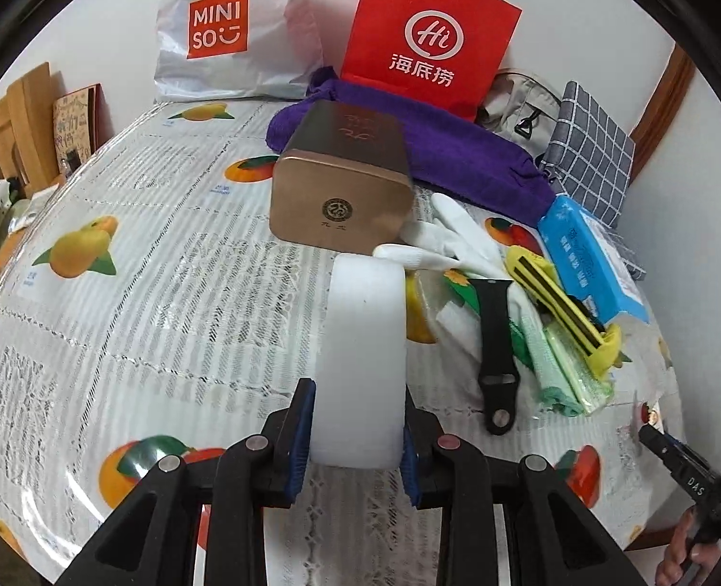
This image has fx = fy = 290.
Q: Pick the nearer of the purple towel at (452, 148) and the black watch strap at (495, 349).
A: black watch strap
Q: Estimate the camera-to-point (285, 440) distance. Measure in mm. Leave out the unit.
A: 74
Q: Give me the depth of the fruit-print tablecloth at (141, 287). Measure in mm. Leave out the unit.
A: 138
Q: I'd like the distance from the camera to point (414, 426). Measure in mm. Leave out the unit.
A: 83
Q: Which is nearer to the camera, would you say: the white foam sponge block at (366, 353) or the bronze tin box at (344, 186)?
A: white foam sponge block
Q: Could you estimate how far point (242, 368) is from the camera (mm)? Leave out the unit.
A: 131
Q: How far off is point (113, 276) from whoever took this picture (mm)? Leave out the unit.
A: 135
